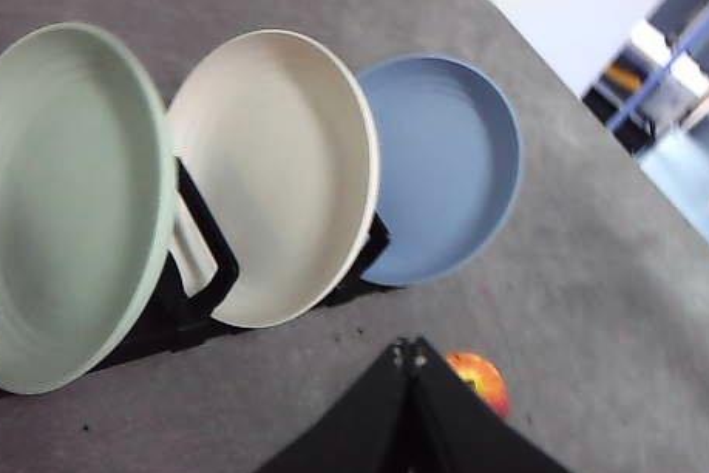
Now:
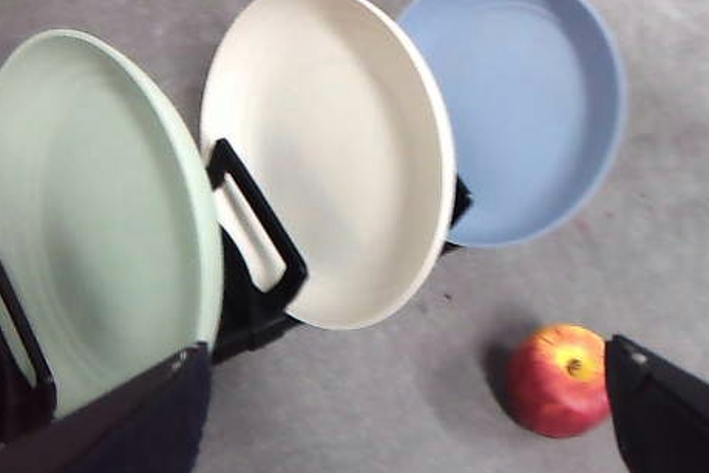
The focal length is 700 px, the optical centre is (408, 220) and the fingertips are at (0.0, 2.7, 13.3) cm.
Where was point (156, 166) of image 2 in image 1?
[126, 151]
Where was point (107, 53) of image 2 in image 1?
[105, 41]
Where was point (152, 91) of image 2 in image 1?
[137, 72]
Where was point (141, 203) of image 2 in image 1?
[104, 185]
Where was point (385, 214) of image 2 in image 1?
[314, 224]
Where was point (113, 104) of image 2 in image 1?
[95, 95]
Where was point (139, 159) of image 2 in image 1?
[110, 146]
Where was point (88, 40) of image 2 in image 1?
[88, 31]
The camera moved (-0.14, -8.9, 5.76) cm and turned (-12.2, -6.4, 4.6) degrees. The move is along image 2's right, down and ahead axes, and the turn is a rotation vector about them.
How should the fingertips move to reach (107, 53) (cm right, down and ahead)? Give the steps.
Same point in image 1: (105, 41)
Lens distortion: small
With the camera's turn undone = (105, 41) rotated by (12.2, 6.4, -4.6) degrees = (155, -94)
Disparity in y = -94 - 53 = -147 px
Pixels from centre = -94 - 220 = -314 px
Depth = (focal length * move down - pixels from centre * move ahead) / disparity = (700 * (-8.9) - (-314) * 5.76) / (-147) = (-6230 - (-1808.64)) / (-147) = -4421.36 / (-147) = 30.1 cm
Right of the camera ~ -12.8 cm
Down from the camera ~ -7.1 cm
From the fingertips = (right, down, depth) - fingertips = (-12.8, -7.1, 30.1) - (0.0, 2.7, 13.3) = (-12.8, -9.8, 16.8) cm
Between the fingers? no
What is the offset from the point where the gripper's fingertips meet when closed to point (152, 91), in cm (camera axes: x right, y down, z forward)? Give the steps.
Same point in image 1: (137, 72)
Lens distortion: small
With the camera's turn undone = (137, 72) rotated by (12.2, 6.4, -4.6) degrees = (192, -64)
Disparity in y = -64 - 91 = -155 px
Pixels from centre = -64 - 220 = -284 px
Depth = (focal length * move down - pixels from centre * move ahead) / disparity = (700 * (-8.9) - (-284) * 5.76) / (-155) = (-6230 - (-1635.84)) / (-155) = -4594.16 / (-155) = 29.6 cm
Right of the camera = (x - centre x) * depth / focal length = (152 - 408) * 29.6 / 700 = -10.8 cm
Down from the camera = (y - centre y) * depth / focal length = (91 - 220) * 29.6 / 700 = -5.5 cm
From the fingertips = (right, down, depth) - fingertips = (-10.8, -5.5, 29.6) - (0.0, 2.7, 13.3) = (-10.8, -8.2, 16.3) cm
Between the fingers? no
